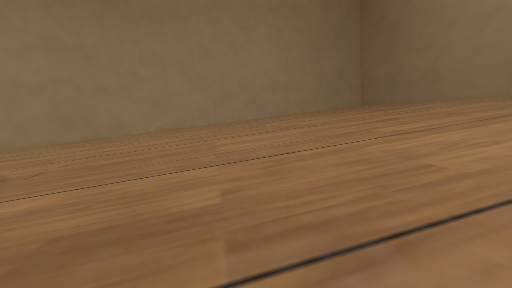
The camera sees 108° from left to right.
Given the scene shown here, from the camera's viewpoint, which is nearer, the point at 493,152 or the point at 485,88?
the point at 493,152

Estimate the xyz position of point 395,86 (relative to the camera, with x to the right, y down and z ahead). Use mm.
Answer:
(3030, -1249, 4041)

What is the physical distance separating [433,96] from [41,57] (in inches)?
284.03

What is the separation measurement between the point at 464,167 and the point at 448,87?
12.765 ft

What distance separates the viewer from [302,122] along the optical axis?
2.283m

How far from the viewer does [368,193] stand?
17.22 inches

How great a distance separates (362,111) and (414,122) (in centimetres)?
168.6

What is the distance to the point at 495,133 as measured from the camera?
0.816 metres

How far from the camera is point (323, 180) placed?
0.538 meters

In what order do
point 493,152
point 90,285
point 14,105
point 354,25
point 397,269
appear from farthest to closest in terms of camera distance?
point 354,25 > point 14,105 > point 493,152 > point 90,285 > point 397,269

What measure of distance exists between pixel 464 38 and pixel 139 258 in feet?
15.181

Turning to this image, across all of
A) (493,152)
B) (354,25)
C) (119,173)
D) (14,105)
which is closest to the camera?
(493,152)

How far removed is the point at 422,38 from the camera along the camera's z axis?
341.1cm

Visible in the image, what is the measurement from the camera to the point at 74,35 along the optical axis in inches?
137.22

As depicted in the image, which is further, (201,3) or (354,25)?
(354,25)

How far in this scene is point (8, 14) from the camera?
324.2 cm

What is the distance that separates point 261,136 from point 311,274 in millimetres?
1301

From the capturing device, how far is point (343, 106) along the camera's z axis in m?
4.950

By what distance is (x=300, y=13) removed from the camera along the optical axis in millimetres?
4330

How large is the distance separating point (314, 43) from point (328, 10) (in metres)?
0.830

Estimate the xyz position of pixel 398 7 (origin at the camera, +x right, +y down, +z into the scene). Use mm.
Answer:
(2861, -2741, 3736)

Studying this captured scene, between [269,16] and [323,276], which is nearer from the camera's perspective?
[323,276]

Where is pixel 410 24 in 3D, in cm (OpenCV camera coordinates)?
(296.4, -229.3, 357.0)
